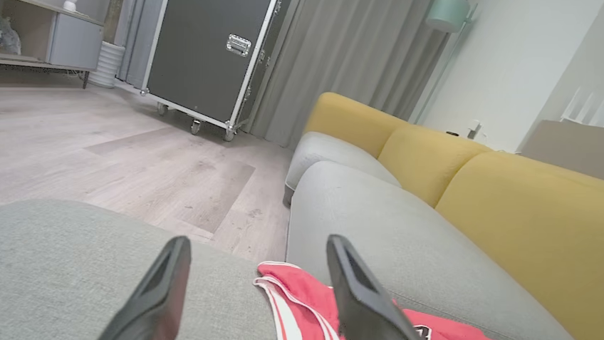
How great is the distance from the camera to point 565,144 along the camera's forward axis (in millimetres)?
1593

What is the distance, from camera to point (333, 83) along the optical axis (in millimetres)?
3581

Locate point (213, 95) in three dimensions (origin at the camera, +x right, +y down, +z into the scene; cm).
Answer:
(-62.5, -52.4, 249.2)

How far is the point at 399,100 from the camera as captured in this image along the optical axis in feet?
11.96

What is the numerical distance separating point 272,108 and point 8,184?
110.02 inches

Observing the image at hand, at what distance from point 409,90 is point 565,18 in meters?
1.70

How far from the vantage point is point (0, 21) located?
1.86 m

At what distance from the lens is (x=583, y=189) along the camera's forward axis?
3.328 feet

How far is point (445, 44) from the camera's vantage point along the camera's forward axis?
357.1cm

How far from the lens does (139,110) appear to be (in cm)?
258.7

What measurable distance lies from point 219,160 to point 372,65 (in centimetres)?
203.2

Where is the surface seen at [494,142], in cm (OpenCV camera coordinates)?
(104.2, -13.8, 206.5)

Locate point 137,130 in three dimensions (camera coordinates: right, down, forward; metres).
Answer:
(-1.002, -0.250, 2.081)

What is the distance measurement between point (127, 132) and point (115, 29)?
1.41m

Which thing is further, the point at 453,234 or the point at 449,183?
the point at 449,183

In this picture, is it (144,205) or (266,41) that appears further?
(266,41)

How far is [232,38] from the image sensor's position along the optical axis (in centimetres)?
242.7

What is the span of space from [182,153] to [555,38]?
6.685 ft

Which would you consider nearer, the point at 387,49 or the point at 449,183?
the point at 449,183

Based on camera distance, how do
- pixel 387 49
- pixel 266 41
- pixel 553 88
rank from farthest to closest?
1. pixel 387 49
2. pixel 266 41
3. pixel 553 88

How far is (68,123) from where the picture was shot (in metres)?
1.68

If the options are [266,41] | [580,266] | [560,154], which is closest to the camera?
[580,266]

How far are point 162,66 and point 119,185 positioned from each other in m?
1.44
